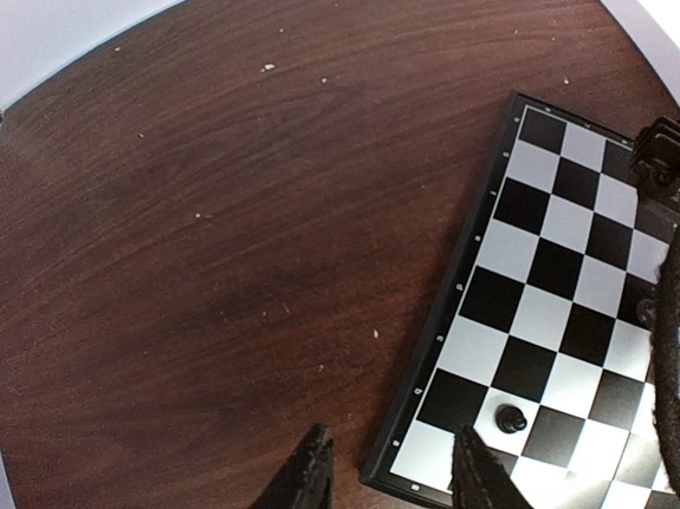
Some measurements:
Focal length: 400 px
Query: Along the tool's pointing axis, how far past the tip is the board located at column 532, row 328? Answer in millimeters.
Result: 111 millimeters.
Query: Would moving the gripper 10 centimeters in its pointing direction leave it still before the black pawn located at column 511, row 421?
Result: No.
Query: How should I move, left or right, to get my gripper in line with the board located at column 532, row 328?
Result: Right.
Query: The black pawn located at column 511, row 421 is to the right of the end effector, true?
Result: Yes.
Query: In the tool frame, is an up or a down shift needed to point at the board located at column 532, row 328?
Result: Down.
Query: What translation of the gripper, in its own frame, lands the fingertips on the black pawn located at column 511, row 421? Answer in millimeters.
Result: 65 millimeters right, 84 millimeters down, 73 millimeters forward.
